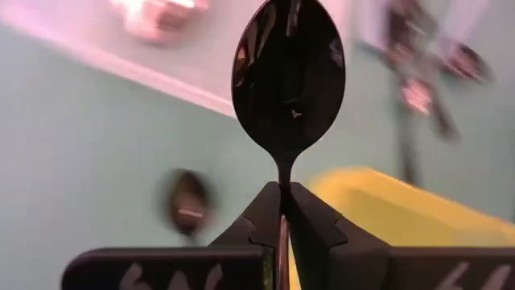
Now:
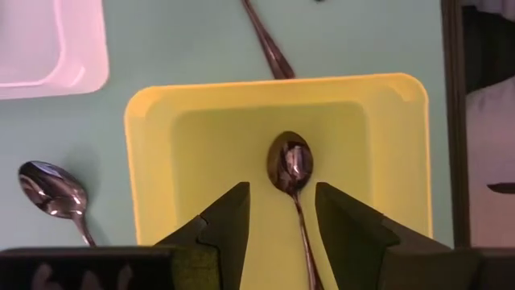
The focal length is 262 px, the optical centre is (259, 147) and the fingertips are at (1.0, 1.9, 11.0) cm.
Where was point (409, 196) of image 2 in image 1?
out of view
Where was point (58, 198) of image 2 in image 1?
[187, 208]
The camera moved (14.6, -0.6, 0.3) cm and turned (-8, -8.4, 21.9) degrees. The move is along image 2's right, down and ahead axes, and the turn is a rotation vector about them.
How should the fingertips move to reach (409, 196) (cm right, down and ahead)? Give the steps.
Match in image 1: out of view, so can't triangulate
Depth by eye ≈ 19.0 cm
Right of the camera = (x - centre x) × depth / focal length = (409 - 259) × 19.0 / 262 = 10.9 cm
Down from the camera = (y - centre y) × depth / focal length = (196 - 147) × 19.0 / 262 = 3.6 cm
Offset = (right, down, depth) - fingertips = (10.9, 3.6, 19.0) - (1.0, 1.9, 11.0) = (9.9, 1.7, 8.0) cm
Between the fingers? no
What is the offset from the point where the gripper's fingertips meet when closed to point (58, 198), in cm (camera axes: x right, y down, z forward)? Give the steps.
Match in image 1: (187, 208)
Lens distortion: small
Corrected for the turn = (187, 208) rotated by (8, 8.4, -21.9) degrees = (247, 184)
Parallax in x = 247 - 58 = 189 px
Pixels from centre = 247 - 259 = -12 px
Depth = (focal length × move right - pixels from centre × move ahead) / parallax = (262 × 14.6 - (-12) × 0.3) / 189 = (3825.2 - (-3.6)) / 189 = 3828.8 / 189 = 20.3 cm
Right of the camera ≈ -15.9 cm
Down from the camera ≈ 4.0 cm
Offset = (right, down, depth) - fingertips = (-15.9, 4.0, 20.3) - (1.0, 1.9, 11.0) = (-16.9, 2.1, 9.3) cm
Between the fingers? no
